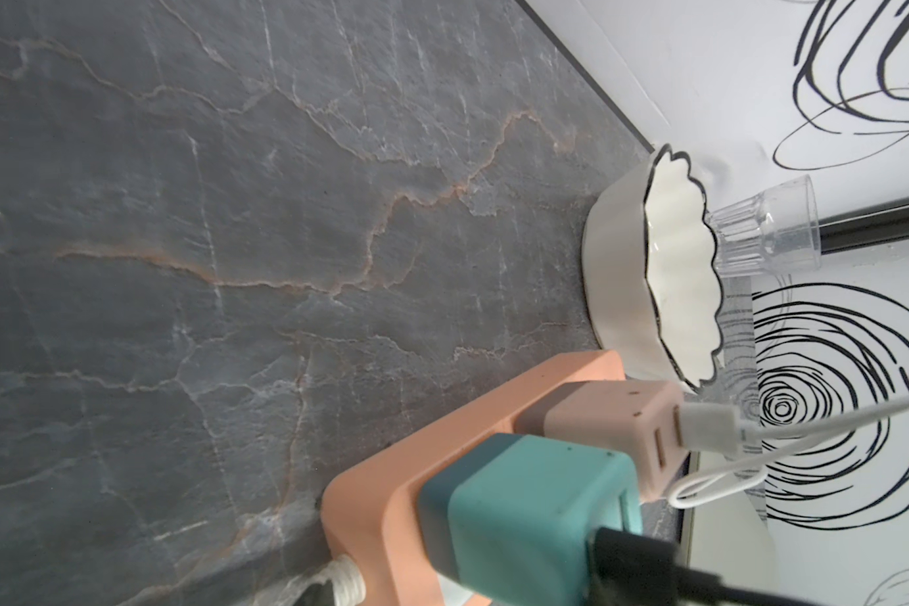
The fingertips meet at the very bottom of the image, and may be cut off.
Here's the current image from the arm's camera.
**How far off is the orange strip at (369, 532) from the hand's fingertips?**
About 3.2 cm.

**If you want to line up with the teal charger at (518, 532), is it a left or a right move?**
Right.

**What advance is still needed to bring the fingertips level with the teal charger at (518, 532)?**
About 0.7 cm.

